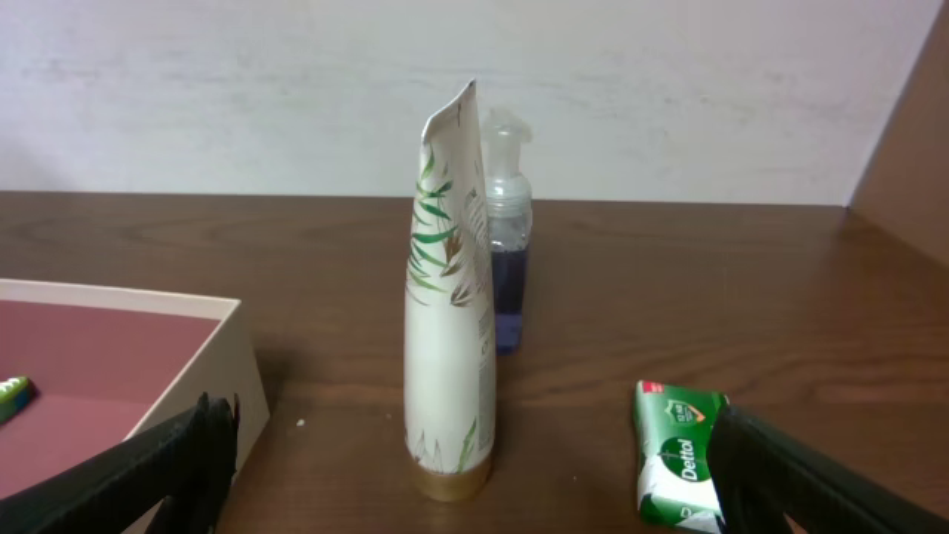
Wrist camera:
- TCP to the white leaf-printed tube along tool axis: 10.4 cm
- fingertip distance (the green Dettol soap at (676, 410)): 23.8 cm
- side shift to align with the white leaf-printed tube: Left 0.9 cm
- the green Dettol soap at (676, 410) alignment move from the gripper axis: Right 12.4 cm and down 13.0 cm
